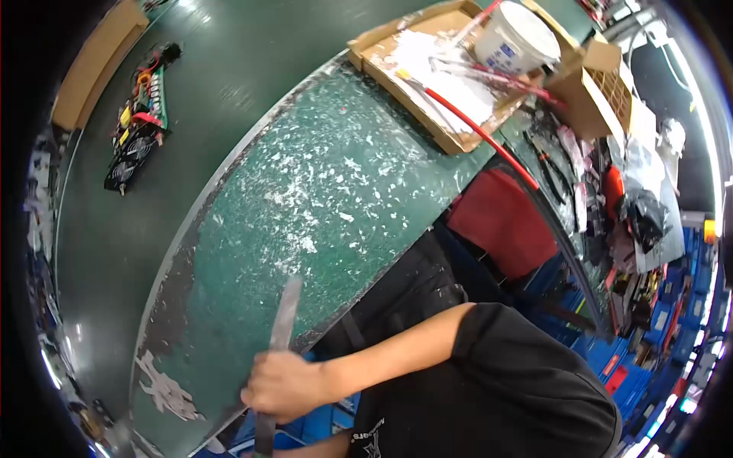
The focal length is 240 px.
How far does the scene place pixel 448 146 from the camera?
1.029 feet

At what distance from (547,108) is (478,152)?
0.667 ft

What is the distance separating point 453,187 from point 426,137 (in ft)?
0.271

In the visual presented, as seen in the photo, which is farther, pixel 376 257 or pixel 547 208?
pixel 547 208

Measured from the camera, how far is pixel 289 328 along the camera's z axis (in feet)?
0.854

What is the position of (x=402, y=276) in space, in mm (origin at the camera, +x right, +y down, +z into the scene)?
(42, 86, 502)

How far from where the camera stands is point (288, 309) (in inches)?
10.61

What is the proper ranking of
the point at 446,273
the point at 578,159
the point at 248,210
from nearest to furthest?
the point at 248,210, the point at 578,159, the point at 446,273

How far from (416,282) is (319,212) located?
10.99 inches

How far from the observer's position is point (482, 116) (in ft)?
1.044

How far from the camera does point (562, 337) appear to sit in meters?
0.597

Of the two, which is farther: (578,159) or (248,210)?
(578,159)

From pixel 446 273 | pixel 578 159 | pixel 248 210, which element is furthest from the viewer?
pixel 446 273

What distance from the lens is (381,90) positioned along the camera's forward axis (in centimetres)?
29.8

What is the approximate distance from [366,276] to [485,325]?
0.170 metres

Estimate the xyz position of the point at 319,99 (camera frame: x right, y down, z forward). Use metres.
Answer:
(-0.091, -0.198, 0.287)

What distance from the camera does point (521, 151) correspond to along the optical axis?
33.1 centimetres

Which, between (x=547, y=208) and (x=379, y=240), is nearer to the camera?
(x=379, y=240)

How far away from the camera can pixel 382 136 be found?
0.304 meters

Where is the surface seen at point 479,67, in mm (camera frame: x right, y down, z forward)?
(160, -280, 289)

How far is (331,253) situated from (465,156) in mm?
239

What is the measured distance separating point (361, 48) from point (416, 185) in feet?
0.792

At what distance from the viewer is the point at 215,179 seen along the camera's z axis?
0.277 meters
